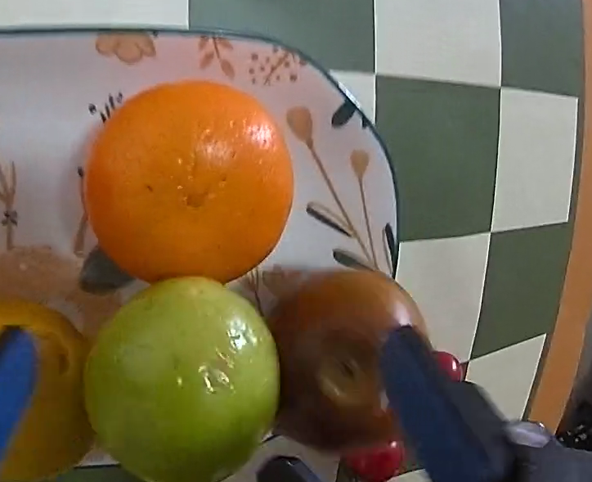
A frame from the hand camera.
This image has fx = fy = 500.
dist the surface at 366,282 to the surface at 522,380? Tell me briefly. approx 22.3 cm
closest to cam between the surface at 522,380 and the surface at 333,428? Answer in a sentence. The closer one is the surface at 333,428.
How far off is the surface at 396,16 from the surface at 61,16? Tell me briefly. 14.0 cm or so.
